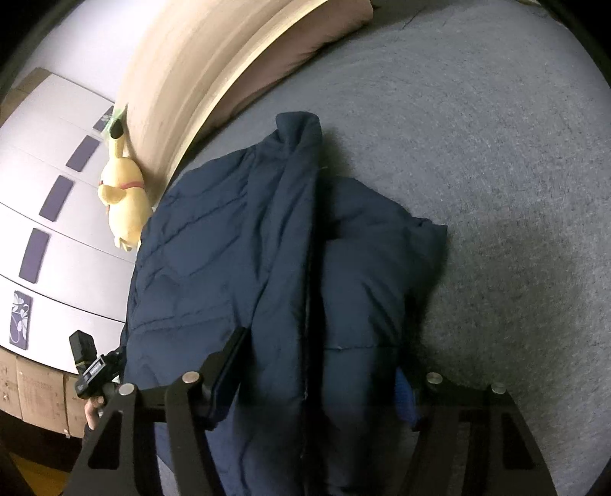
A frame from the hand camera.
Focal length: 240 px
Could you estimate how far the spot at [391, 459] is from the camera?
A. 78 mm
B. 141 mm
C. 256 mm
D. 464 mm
A.
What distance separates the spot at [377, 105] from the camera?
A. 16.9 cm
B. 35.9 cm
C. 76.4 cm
A.
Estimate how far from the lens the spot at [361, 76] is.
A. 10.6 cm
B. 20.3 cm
B.
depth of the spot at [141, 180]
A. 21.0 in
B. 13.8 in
A.
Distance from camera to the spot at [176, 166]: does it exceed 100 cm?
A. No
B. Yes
A.
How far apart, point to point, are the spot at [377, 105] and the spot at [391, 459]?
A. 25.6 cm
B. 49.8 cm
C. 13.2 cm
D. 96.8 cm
A.
